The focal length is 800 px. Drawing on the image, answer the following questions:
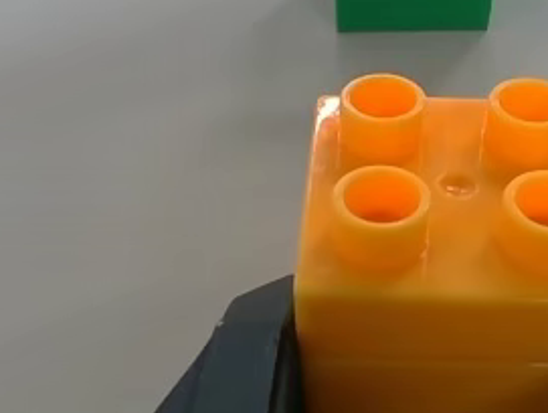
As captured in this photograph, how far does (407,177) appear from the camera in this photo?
0.077 metres

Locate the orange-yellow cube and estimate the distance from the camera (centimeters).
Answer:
[462, 288], 7.2 centimeters

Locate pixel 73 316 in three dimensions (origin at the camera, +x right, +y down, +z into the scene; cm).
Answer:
(-2.7, 1.5, 11.2)

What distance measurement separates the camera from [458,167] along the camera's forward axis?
86 millimetres

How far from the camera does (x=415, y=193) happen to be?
7.5 cm

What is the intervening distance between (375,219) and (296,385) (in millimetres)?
18

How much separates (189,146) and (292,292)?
0.061 meters

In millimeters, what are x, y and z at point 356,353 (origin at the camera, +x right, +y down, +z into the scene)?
(8, 14, 76)

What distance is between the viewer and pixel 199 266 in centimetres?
11.2

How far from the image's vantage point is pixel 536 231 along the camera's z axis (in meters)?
0.069

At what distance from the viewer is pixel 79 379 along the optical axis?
103 millimetres

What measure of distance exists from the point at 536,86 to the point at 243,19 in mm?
89

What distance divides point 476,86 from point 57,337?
0.082 metres

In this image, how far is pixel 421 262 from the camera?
0.245 feet

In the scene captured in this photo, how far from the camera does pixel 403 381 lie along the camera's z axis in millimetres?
78
